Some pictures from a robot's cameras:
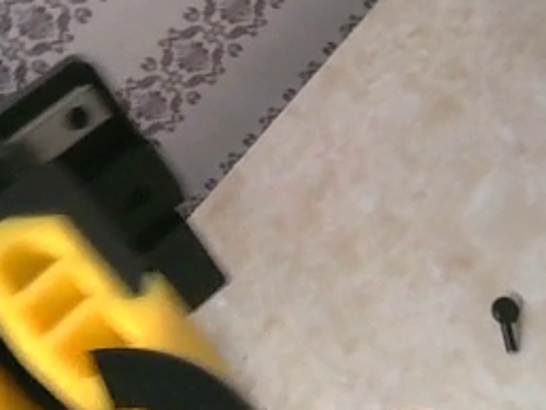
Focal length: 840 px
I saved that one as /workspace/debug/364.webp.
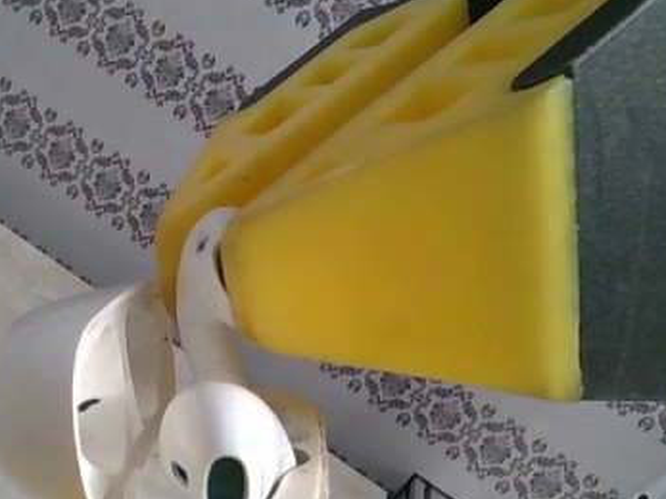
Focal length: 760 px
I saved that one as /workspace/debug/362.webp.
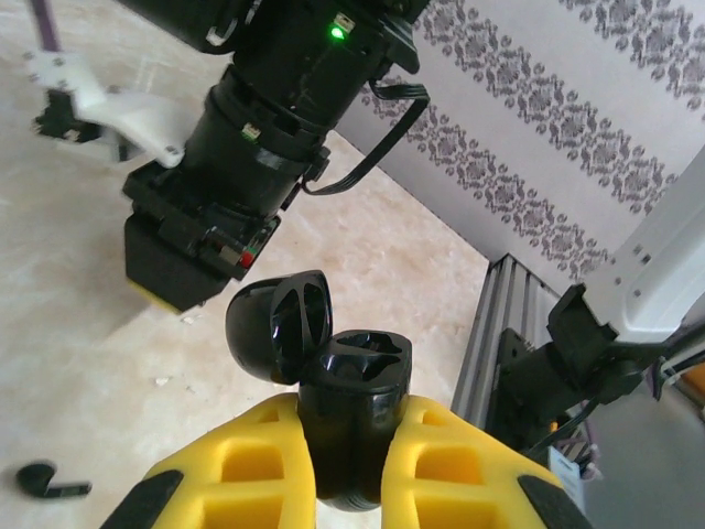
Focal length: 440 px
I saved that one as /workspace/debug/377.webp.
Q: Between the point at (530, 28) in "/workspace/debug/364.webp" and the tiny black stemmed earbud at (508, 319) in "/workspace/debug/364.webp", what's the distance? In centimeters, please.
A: roughly 22.1 cm
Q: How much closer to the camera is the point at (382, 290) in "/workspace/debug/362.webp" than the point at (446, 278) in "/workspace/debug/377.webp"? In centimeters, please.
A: 47.3 cm
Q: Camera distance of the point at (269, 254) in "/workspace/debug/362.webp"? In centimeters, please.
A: roughly 8.3 cm
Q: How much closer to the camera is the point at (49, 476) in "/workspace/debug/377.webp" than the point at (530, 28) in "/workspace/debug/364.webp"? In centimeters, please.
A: 38.3 cm
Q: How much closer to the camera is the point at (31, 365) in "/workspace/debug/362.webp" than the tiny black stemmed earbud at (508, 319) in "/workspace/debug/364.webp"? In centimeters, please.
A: 41.2 cm
